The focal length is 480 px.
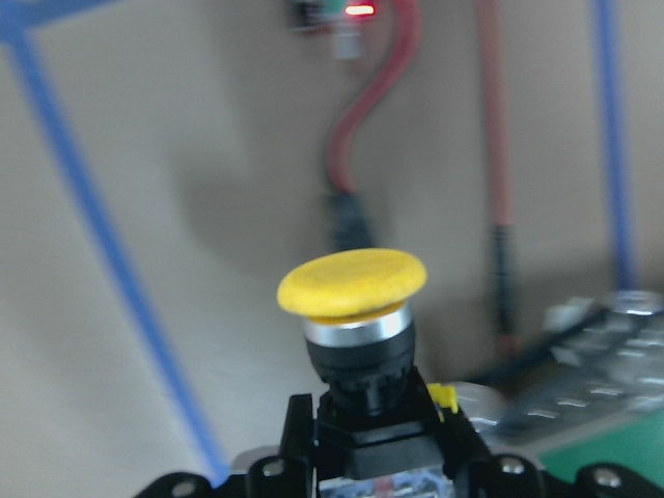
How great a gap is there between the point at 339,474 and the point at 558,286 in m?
0.193

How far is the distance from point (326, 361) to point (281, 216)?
0.117m

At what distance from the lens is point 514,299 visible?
26.5 centimetres

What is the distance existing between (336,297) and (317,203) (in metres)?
0.116

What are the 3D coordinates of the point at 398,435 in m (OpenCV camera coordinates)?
(0.017, 0.048, 0.125)

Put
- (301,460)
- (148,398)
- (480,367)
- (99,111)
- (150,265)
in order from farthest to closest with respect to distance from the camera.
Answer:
(480,367) → (148,398) → (150,265) → (99,111) → (301,460)

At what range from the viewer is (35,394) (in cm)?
23.6

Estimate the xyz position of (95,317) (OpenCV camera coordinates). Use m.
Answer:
(-0.114, 0.032, 0.230)

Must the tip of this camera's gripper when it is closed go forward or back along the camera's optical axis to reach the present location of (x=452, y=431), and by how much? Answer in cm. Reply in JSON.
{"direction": "back", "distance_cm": 2.9}

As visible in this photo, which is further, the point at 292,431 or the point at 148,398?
the point at 148,398

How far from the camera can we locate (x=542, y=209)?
254mm

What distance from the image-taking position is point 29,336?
0.745 feet

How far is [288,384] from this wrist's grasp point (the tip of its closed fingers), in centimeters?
10.6

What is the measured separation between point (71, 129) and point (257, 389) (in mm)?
154

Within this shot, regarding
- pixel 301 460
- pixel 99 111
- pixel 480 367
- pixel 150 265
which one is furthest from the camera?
pixel 480 367

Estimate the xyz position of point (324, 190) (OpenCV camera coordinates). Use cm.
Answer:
(-0.5, -2.9, 23.0)

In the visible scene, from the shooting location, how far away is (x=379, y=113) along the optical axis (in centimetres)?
22.5

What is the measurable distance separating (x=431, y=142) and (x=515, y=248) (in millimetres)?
75

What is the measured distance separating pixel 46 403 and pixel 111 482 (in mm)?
58

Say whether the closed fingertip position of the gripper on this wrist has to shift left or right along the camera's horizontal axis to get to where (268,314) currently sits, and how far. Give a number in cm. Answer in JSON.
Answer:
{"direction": "left", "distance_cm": 4.6}

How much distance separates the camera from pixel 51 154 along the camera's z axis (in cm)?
20.6

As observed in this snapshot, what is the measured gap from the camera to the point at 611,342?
0.230 meters

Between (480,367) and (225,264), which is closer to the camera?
(225,264)

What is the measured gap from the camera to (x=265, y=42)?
207 millimetres

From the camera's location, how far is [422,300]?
0.835 feet

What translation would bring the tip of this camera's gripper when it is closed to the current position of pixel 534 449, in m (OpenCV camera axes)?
(0.077, 0.032, 0.055)

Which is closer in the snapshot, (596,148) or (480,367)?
(596,148)
